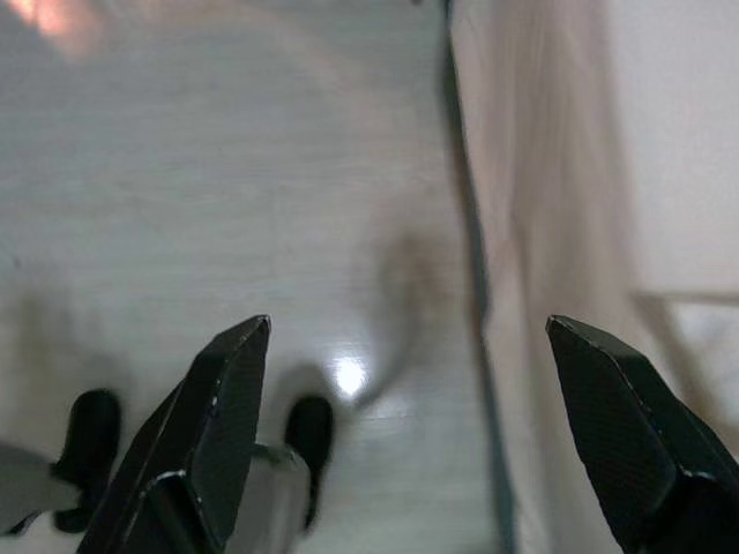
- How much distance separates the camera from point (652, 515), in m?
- roughly 0.072 meters
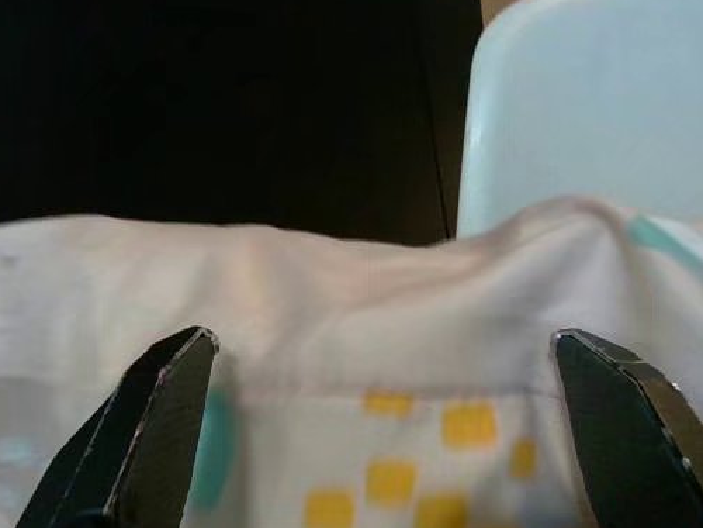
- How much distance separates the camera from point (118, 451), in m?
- roughly 0.074 meters
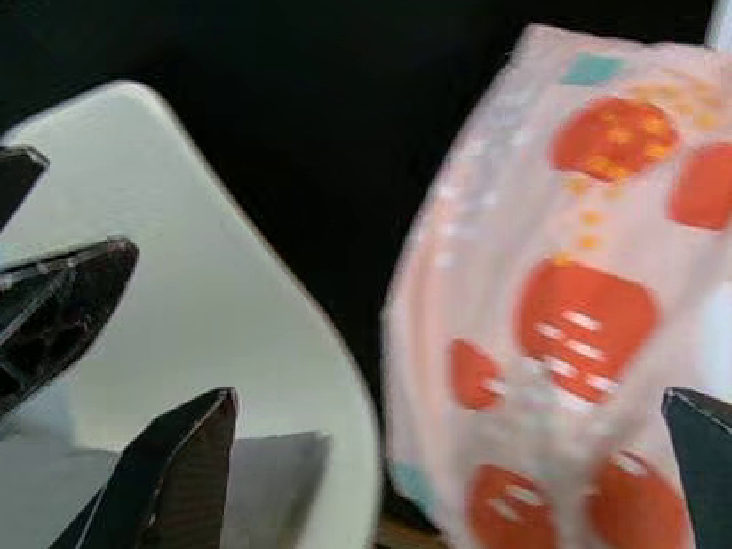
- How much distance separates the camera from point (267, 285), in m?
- roughly 0.628 meters
